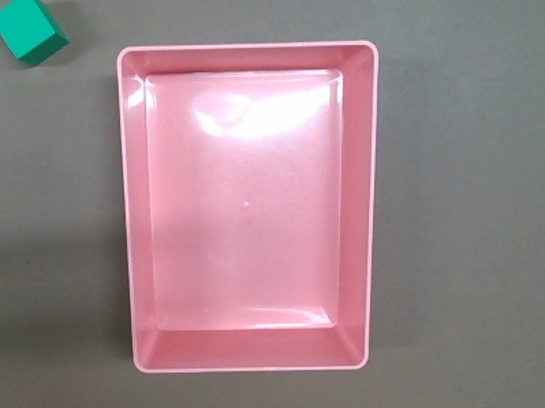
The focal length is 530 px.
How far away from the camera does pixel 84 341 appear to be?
61.5cm

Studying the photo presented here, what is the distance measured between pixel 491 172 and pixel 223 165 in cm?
30.5

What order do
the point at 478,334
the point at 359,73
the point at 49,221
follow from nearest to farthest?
the point at 359,73, the point at 49,221, the point at 478,334

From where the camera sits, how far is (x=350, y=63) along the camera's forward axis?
1.852ft

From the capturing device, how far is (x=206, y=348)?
0.574 m

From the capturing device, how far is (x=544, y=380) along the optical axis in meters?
0.668

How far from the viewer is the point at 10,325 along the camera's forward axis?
60.5 centimetres

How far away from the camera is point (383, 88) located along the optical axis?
614mm

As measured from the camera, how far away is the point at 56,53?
57.9 cm

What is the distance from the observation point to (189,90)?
23.37 inches

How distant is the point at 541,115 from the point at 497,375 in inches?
12.29

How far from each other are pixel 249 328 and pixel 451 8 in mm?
420

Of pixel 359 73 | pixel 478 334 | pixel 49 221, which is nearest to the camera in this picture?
pixel 359 73

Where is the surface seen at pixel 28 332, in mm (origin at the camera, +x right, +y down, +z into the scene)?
(-299, 156, 608)

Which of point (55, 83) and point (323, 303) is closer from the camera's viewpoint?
point (55, 83)

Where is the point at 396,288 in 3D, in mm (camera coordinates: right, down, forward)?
(146, 102, 640)

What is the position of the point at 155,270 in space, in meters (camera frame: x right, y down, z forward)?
(-0.140, 0.079, 0.613)

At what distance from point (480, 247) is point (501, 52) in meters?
0.217

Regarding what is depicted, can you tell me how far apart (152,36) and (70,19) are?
0.091 metres

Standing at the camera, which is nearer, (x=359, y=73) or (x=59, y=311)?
(x=359, y=73)

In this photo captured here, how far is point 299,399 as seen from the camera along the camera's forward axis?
2.119ft

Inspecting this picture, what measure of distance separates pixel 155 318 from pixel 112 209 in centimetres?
13.9

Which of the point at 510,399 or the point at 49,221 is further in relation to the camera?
the point at 510,399
